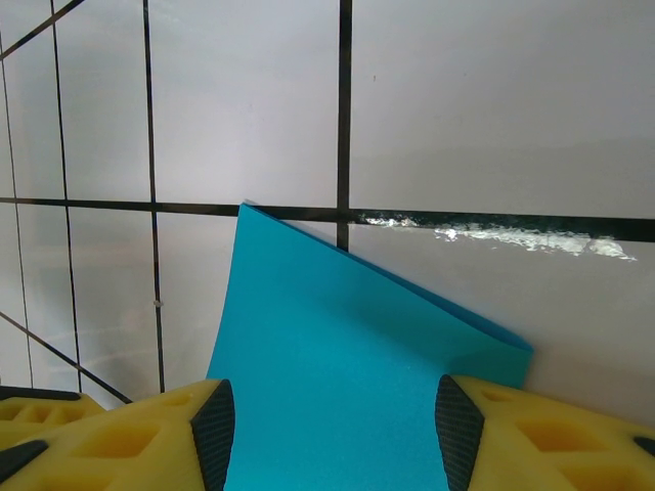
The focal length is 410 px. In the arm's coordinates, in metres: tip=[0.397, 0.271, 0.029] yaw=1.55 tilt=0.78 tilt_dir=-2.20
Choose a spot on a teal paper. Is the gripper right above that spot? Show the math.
Teal paper: pixel (333, 352)
Spot straight below the gripper: (375, 377)
Gap right in the picture ≈ -0.013 m
Gap up in the picture ≈ 0.005 m
Picture right, in the arm's axes = (cos(yaw), sin(yaw)) = (cos(1.55), sin(1.55)) = (0.021, 1.000)
Picture up, in the arm's axes = (-sin(yaw), cos(yaw)) = (-1.000, 0.021)
Move = gap right × picture right + gap up × picture up = -0.013 × (0.021, 1.000) + 0.005 × (-1.000, 0.021) = (-0.005, -0.013) m
New position = tip + move = (0.397, 0.271) + (-0.005, -0.013) = (0.392, 0.258) m
Distance to move = √((-0.005)² + (-0.013)²) = 0.014 m
Lined up (within 0.02 m)? 0.014 < 0.02, so yes
